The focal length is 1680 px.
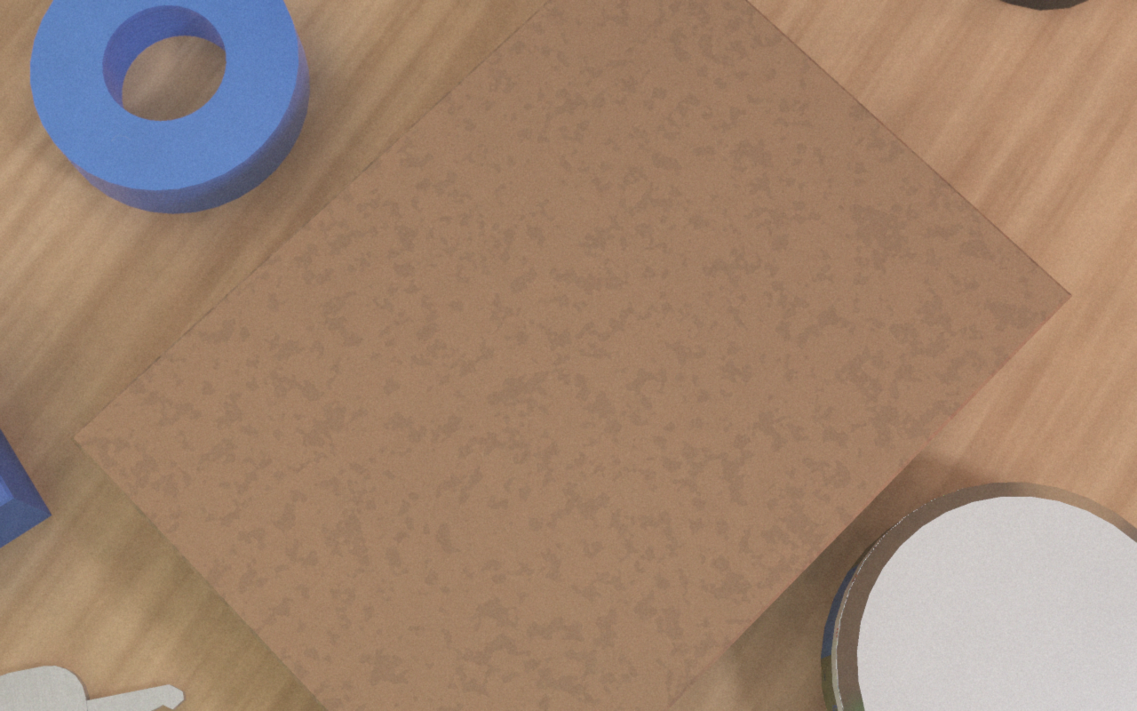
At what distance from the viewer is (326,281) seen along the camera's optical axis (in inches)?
15.33

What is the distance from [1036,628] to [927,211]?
0.325 ft

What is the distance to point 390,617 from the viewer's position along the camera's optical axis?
372 mm

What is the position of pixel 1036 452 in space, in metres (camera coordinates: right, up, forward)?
(0.119, -0.025, 0.427)

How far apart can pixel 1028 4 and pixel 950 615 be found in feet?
0.563

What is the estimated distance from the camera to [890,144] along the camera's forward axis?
1.300 ft

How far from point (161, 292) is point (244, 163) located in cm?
4.2

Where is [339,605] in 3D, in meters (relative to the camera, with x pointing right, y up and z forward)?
(-0.051, -0.055, 0.372)

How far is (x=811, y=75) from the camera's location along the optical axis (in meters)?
0.400

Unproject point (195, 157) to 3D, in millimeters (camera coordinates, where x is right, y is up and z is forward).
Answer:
(-95, 50, 427)

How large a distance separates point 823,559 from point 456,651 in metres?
0.103

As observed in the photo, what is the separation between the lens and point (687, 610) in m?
0.371

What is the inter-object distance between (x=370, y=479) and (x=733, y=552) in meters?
0.083

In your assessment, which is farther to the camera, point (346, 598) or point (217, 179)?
point (217, 179)

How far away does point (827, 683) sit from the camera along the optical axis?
400mm

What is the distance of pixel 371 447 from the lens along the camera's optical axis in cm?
38.0

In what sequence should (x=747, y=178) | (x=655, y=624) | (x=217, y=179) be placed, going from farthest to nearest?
1. (x=217, y=179)
2. (x=747, y=178)
3. (x=655, y=624)

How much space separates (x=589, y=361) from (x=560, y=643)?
0.211 feet

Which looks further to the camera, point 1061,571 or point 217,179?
point 217,179

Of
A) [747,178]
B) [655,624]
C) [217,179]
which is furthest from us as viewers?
[217,179]

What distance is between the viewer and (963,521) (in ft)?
1.272

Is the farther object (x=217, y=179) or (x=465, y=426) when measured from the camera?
(x=217, y=179)

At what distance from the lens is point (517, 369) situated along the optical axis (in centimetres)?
38.4
